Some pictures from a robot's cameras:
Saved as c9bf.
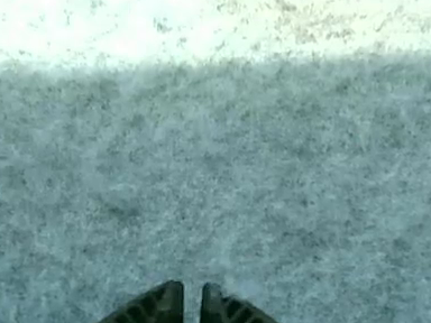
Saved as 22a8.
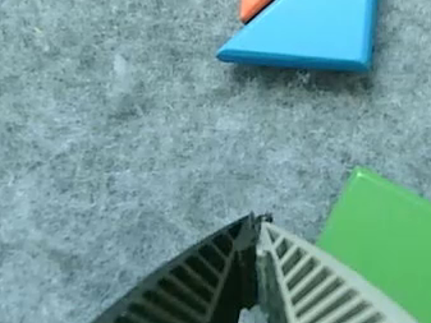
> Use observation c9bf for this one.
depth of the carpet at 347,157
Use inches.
~6.4 inches
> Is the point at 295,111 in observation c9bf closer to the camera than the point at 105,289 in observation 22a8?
no
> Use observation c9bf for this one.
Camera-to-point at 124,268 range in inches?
~5.9 inches
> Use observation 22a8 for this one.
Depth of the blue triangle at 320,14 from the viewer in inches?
~4.8 inches
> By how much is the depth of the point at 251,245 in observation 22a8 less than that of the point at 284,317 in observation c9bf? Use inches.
1.1 inches
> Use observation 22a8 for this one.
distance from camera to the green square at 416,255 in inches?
~4.6 inches
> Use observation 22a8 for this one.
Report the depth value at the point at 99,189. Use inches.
~5.7 inches
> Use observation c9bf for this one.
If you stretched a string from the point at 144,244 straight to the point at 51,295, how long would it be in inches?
~1.2 inches
